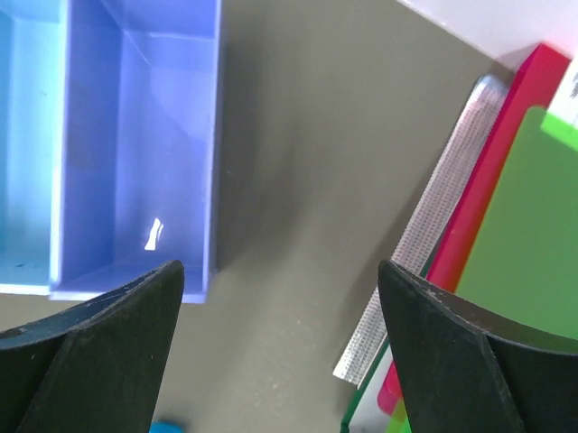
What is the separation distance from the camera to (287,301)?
254mm

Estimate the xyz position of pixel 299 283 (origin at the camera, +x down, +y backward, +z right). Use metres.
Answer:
(0.046, -0.254, 0.008)

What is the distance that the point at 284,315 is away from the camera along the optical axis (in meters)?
0.26

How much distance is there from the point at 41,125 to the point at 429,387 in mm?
276

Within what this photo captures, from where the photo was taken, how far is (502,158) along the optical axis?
213 millimetres

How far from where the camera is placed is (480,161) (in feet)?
0.72

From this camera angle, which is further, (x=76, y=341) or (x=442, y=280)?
(x=442, y=280)

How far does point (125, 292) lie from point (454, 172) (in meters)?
0.23

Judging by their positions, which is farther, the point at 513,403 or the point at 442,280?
the point at 442,280

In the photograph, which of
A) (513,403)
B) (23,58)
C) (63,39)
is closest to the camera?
(513,403)

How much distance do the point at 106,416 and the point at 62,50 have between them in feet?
0.57

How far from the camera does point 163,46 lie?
243 mm

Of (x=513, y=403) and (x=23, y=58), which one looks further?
(x=23, y=58)

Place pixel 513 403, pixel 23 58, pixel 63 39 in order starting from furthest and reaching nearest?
pixel 23 58, pixel 63 39, pixel 513 403

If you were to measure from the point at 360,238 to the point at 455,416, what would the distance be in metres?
0.18

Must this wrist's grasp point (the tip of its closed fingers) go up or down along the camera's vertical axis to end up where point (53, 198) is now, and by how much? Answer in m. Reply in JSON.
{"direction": "up", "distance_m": 0.031}

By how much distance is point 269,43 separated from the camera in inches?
9.72

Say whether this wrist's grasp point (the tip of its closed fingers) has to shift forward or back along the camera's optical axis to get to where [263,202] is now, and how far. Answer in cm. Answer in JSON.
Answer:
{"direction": "forward", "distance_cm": 10.2}

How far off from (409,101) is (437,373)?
0.21 meters

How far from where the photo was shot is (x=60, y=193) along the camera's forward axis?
17.9cm

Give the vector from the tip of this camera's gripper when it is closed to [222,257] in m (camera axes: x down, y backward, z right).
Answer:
(0.007, -0.102, -0.043)

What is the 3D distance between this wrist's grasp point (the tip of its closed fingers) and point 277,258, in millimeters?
104

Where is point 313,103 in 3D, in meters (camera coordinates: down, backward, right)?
(-0.082, -0.250, 0.018)

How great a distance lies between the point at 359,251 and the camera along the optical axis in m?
0.26

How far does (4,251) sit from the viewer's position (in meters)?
0.24

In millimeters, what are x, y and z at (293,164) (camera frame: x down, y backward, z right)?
(-39, -251, 3)

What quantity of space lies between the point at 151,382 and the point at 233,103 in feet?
0.62
